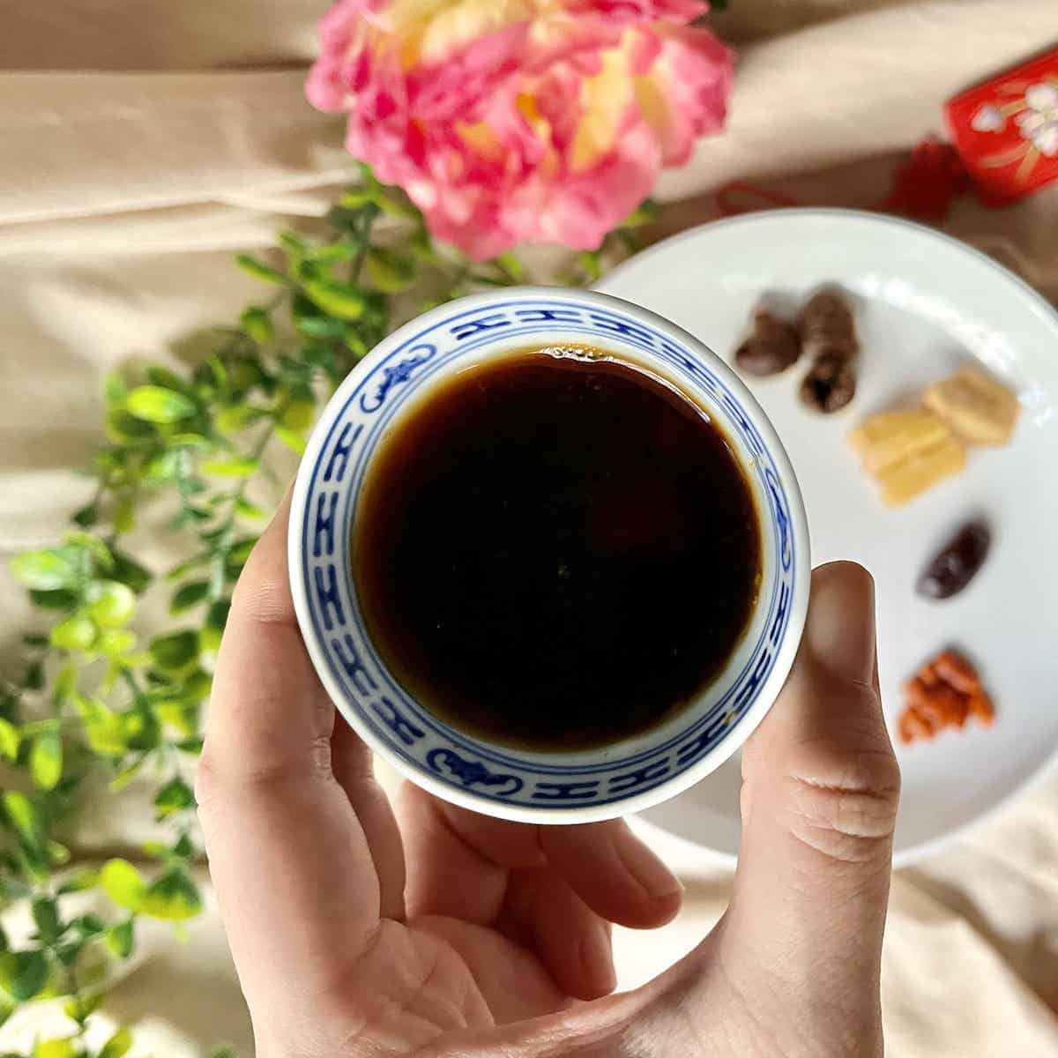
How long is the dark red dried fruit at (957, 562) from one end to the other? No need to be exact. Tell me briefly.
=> Best guess, 2 centimeters.
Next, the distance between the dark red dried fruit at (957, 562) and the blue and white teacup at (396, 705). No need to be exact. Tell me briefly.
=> About 14 centimeters.
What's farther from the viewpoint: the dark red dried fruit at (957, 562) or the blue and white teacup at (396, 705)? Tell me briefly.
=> That's the dark red dried fruit.
